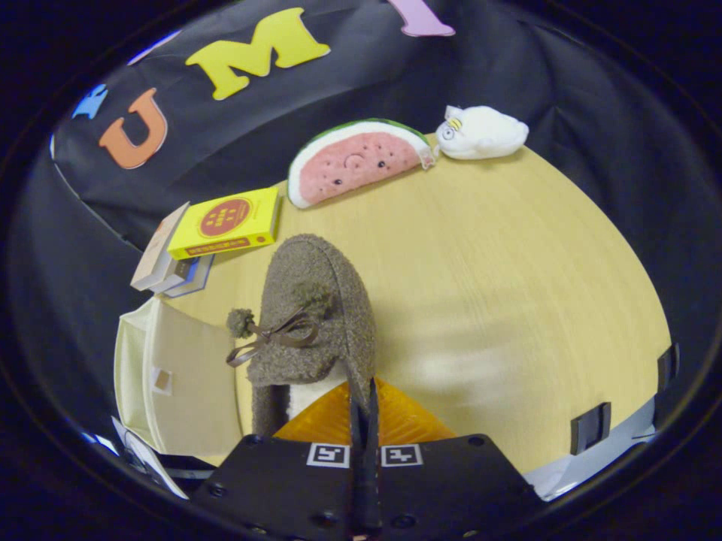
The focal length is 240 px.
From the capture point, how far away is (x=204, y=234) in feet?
1.444

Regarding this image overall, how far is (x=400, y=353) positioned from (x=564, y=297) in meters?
0.228

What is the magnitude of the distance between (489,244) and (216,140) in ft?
2.650

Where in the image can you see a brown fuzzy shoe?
[317, 315]

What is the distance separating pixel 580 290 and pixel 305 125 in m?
0.778

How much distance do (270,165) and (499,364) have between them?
0.816 metres

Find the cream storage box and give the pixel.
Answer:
(182,383)

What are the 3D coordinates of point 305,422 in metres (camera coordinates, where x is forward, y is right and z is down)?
(0.086, -0.026, 0.078)

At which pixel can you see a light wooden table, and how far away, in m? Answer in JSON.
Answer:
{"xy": [502, 301], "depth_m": 0.258}

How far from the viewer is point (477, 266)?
0.971 feet

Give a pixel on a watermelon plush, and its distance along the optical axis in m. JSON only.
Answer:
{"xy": [354, 162], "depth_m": 0.404}

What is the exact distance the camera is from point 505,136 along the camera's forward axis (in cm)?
32.3

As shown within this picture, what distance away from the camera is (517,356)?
21.5cm

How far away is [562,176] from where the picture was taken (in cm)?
32.0

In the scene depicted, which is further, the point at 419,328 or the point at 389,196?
the point at 389,196

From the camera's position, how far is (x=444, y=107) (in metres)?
0.545

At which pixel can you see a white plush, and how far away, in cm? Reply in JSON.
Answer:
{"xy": [482, 131], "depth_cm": 33.3}

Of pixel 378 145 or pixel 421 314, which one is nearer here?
pixel 421 314

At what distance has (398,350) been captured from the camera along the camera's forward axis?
0.887 feet

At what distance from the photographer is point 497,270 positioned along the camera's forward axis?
282 mm

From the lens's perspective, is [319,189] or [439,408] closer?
[439,408]

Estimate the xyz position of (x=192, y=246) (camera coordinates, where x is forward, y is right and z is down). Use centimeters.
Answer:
(42.7, -36.5, -6.0)
